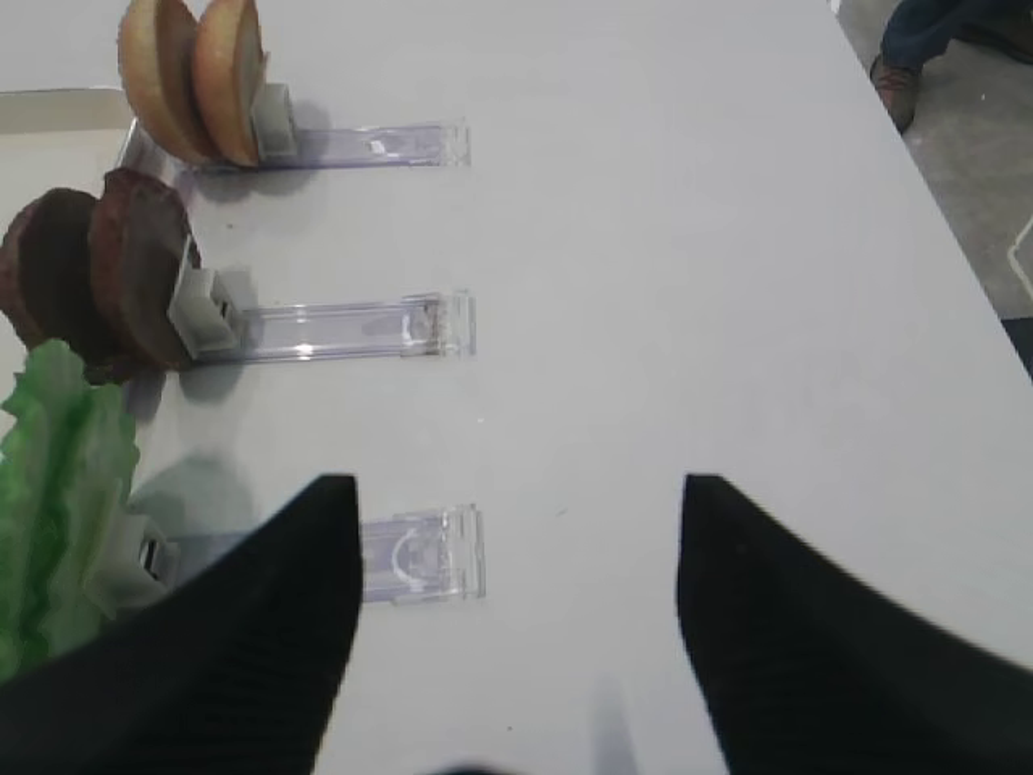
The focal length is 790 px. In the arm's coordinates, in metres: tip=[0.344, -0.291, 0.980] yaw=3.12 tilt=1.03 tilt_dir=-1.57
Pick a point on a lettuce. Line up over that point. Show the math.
Lettuce: pixel (55, 501)
Going straight down, the gripper lands at: (533, 767)
Gap right in the image ≈ -0.138 m
Gap up in the image ≈ 0.054 m
Image right, in the arm's axes = (cos(yaw), sin(yaw)) = (cos(3.12), sin(3.12)) = (-1.000, 0.022)
Image up, in the arm's axes = (-sin(yaw), cos(yaw)) = (-0.022, -1.000)
Move = gap right * image right + gap up * image up = -0.138 * (-1.000, 0.022) + 0.054 * (-0.022, -1.000) = (0.137, -0.057) m
Target = tip + move = (0.344, -0.291) + (0.137, -0.057) = (0.481, -0.348) m
Length of the move = sqrt(0.137^2 + (-0.057)^2) = 0.148 m
Lined up to begin with (within 0.02 m)? 0.148 >= 0.02, so no
